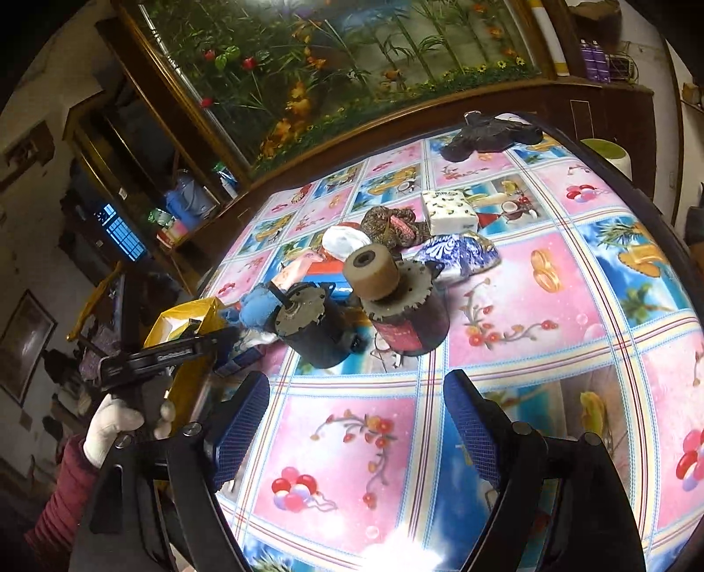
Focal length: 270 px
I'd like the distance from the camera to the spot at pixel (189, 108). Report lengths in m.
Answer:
1.093 meters
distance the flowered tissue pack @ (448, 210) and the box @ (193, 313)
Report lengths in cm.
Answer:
45.7 centimeters
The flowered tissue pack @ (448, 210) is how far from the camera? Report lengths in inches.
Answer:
11.5 inches
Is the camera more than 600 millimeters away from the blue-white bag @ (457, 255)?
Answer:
nope
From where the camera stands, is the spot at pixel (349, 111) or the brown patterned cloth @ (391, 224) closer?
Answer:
the brown patterned cloth @ (391, 224)
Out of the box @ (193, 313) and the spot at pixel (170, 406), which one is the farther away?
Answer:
the box @ (193, 313)
